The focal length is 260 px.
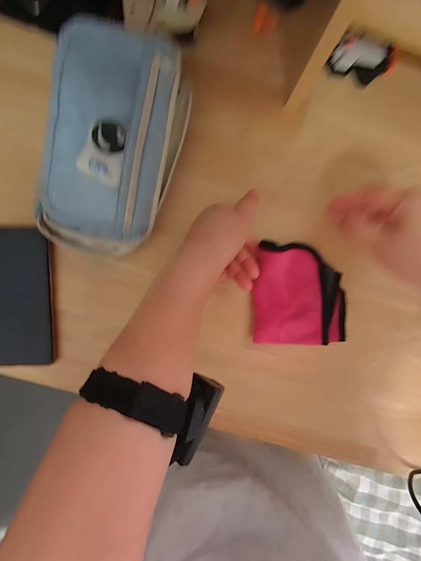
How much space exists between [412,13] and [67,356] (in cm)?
45.6

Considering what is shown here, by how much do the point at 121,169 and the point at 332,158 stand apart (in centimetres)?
25.2

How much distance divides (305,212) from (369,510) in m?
0.648

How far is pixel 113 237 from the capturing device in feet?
0.916

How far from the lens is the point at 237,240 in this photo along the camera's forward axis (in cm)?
25.3

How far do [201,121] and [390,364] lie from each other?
1.247 feet

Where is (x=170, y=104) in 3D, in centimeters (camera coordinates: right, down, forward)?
(-4.0, -17.9, 26.5)

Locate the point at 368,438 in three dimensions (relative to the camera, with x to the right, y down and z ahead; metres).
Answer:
(0.211, 0.211, 0.349)

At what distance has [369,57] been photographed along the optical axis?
0.300m

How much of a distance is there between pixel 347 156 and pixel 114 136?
0.900 feet

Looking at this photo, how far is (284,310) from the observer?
1.011 feet

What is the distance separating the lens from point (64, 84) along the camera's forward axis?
244 mm

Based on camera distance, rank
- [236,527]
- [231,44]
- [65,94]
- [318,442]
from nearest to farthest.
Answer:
[65,94] → [231,44] → [318,442] → [236,527]

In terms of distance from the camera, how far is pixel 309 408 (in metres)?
0.348

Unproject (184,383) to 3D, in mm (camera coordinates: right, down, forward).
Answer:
(-20, 79, 202)

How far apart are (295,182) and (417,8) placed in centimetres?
16.1

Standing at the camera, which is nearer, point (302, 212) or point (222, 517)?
point (302, 212)

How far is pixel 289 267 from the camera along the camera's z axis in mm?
308

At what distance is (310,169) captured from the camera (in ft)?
1.055

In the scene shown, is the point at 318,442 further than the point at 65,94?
Yes

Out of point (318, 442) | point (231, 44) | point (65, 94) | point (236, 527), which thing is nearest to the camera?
point (65, 94)

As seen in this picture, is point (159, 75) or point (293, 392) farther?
point (293, 392)

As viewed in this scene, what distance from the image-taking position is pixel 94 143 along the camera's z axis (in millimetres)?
249
